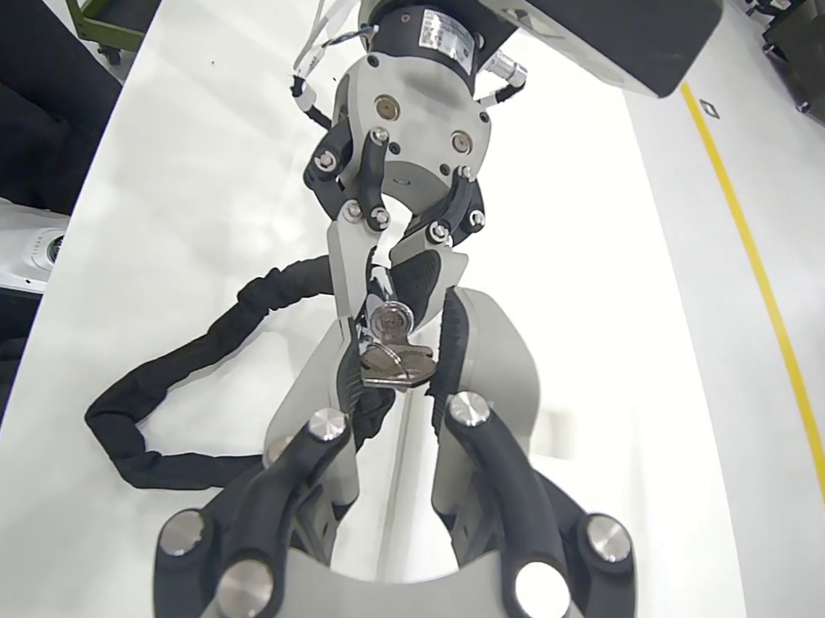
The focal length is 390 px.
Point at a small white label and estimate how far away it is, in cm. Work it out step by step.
Position in the image: (439, 33)
Opposite edges: (421, 24), (473, 54)
Size in pixels = √((473 - 421)² + (54 - 24)²) = 60 px
Physical size ≈ 2.8 cm
Distance = focal length × physical size / size in pixels = 390 × 2.8 / 60 = 18.2 cm
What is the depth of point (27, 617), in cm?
21.5
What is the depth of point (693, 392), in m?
0.402
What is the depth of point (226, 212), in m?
0.333
